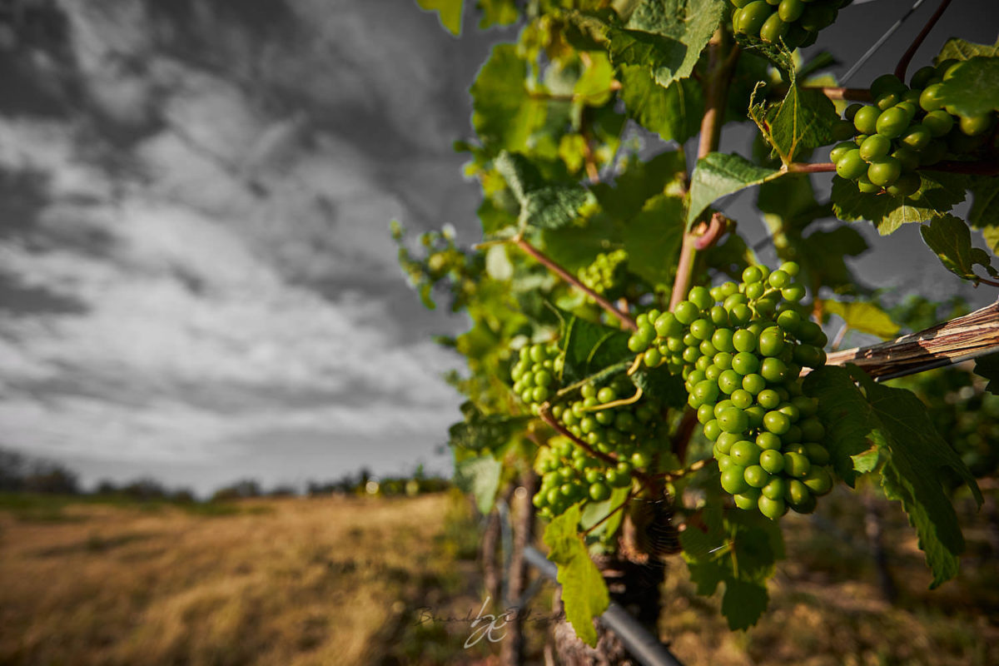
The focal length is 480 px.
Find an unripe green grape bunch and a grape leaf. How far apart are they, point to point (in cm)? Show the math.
Unripe green grape bunch: at (749, 385), depth ~ 20.5 cm
Grape leaf: at (895, 454), depth ~ 20.6 cm
Offset across the image ~ 7.0 cm
Depth offset = 20.6 - 20.5 = 0.1 cm
Distance = sqrt(offset across the image**2 + depth offset**2) = sqrt(7.0**2 + 0.1**2) = 7.0 cm
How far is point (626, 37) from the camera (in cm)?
25.7
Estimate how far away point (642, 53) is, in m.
0.26
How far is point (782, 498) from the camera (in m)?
0.19
